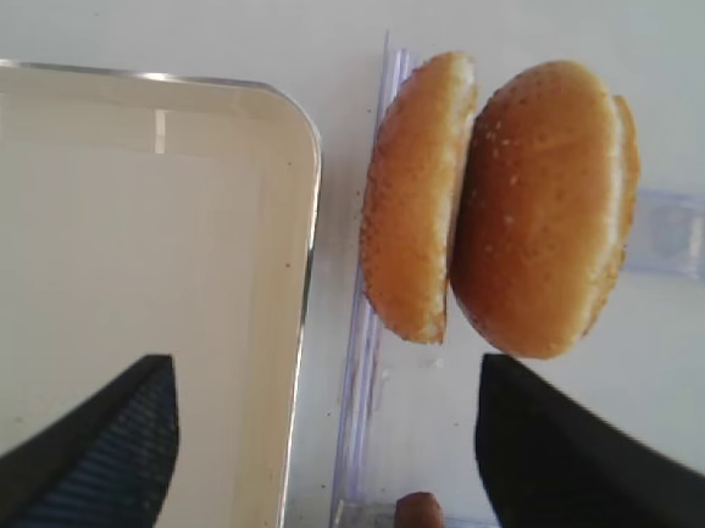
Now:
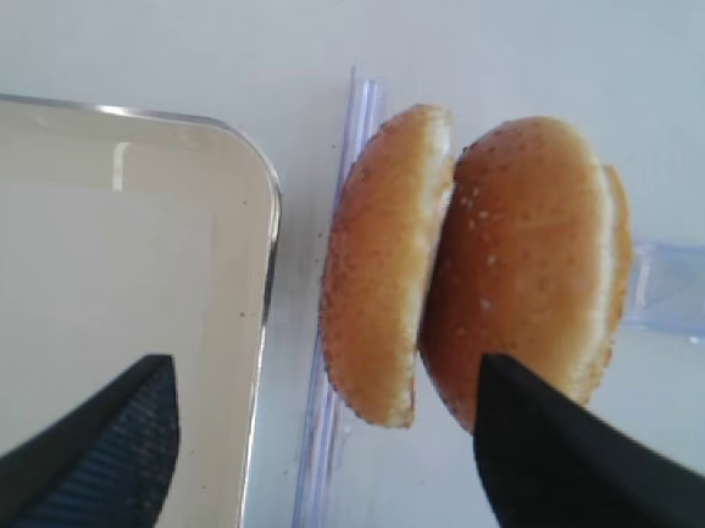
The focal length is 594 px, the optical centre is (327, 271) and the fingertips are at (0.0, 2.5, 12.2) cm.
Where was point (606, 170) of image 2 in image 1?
[616, 98]
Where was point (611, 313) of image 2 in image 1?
[622, 220]
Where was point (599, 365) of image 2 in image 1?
[614, 267]
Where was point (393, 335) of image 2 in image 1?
[426, 240]
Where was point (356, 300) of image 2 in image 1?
[392, 214]
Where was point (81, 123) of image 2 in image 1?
[130, 90]
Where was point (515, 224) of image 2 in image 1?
[533, 147]
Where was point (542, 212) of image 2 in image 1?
[557, 134]
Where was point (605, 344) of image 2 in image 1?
[618, 248]
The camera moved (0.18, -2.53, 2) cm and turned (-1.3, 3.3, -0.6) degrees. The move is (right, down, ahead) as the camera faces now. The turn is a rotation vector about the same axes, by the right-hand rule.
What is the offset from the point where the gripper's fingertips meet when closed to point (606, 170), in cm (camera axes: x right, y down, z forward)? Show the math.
Match in image 1: (616, 98)
Lens distortion: small
With the camera's turn undone = (616, 98) rotated by (1.3, -3.3, 0.6) degrees = (578, 91)
Disparity in y = 91 - 170 = -79 px
Pixels from centre = 91 - 271 = -180 px
Depth = (focal length × move down - pixels from centre × move ahead) / disparity = (594 × (-2.53) - (-180) × 2) / (-79) = (-1502.82 - (-360)) / (-79) = -1142.82 / (-79) = 14.5 cm
Right of the camera = (x - centre x) × depth / focal length = (606 - 327) × 14.5 / 594 = 6.8 cm
Down from the camera = (y - centre y) × depth / focal length = (170 - 271) × 14.5 / 594 = -2.5 cm
From the fingertips = (right, down, depth) - fingertips = (6.8, -2.5, 14.5) - (0.0, 2.5, 12.2) = (6.8, -5.0, 2.3) cm
Would closing now pinch that exact spot? no
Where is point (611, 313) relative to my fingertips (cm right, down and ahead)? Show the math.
Match in image 1: (622, 220)
Lens distortion: small
With the camera's turn undone = (622, 220) rotated by (1.3, -3.3, 0.6) degrees = (582, 211)
Disparity in y = 211 - 313 = -102 px
Pixels from centre = 211 - 271 = -60 px
Depth = (focal length × move down - pixels from centre × move ahead) / disparity = (594 × (-2.53) - (-60) × 2) / (-102) = (-1502.82 - (-120)) / (-102) = -1382.82 / (-102) = 13.6 cm
Right of the camera = (x - centre x) × depth / focal length = (611 - 327) × 13.6 / 594 = 6.5 cm
Down from the camera = (y - centre y) × depth / focal length = (313 - 271) × 13.6 / 594 = 1.0 cm
From the fingertips = (right, down, depth) - fingertips = (6.5, 1.0, 13.6) - (0.0, 2.5, 12.2) = (6.5, -1.5, 1.4) cm
Would closing now pinch that exact spot? no
